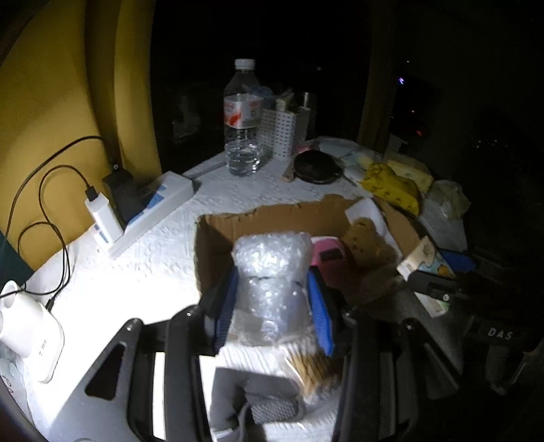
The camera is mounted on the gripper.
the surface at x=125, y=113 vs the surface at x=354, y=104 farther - the surface at x=354, y=104
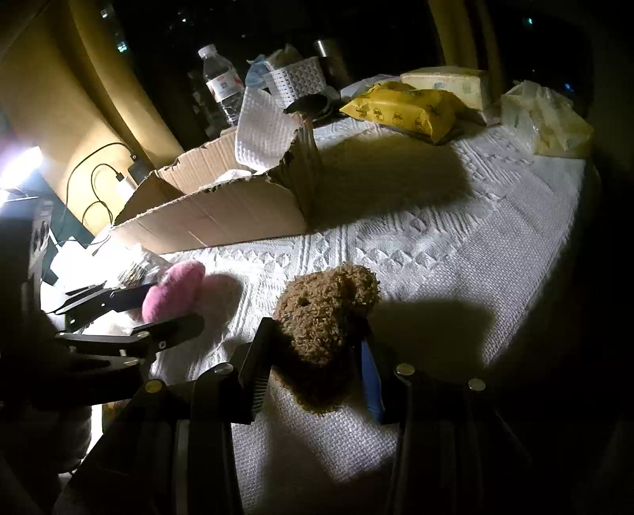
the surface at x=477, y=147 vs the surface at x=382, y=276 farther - the surface at x=477, y=147
